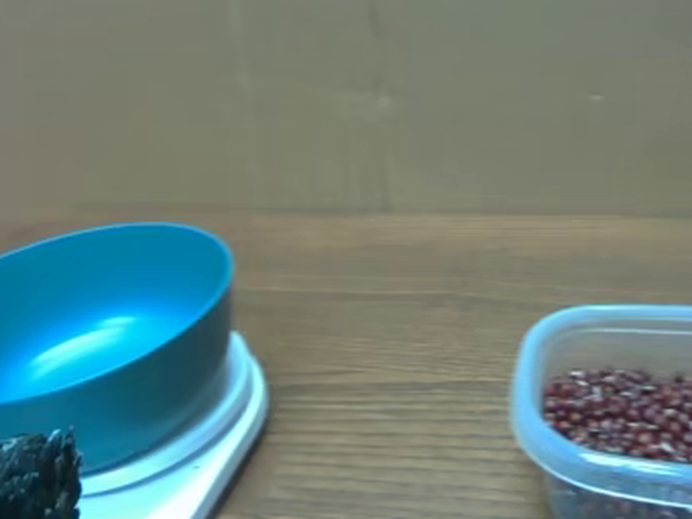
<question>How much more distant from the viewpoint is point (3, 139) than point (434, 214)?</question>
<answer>Approximately 12.7 cm</answer>
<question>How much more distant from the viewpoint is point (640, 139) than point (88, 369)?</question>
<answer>Approximately 15.0 cm</answer>
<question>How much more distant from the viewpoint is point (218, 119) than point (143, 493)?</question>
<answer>Approximately 34.2 cm</answer>
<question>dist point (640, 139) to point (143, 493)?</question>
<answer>Approximately 47.0 cm</answer>
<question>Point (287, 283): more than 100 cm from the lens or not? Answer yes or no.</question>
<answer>No</answer>
